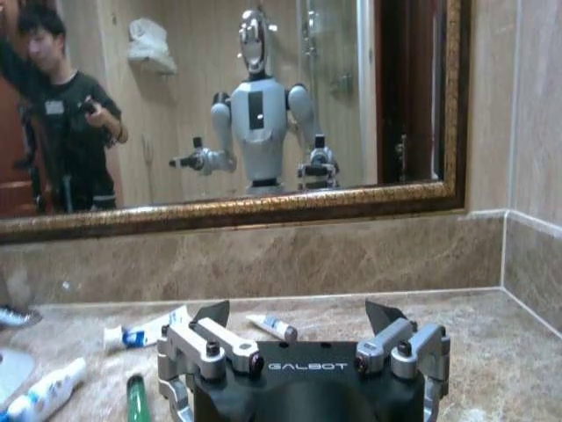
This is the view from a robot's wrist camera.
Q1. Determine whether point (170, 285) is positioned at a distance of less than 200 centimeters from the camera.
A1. yes

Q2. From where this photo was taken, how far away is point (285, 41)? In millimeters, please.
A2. 527 millimeters

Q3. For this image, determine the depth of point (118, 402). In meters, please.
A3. 0.426 meters

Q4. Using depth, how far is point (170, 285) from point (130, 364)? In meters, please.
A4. 0.200 meters

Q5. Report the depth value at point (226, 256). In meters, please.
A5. 0.660 meters

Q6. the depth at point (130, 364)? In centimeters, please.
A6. 49.9 centimeters

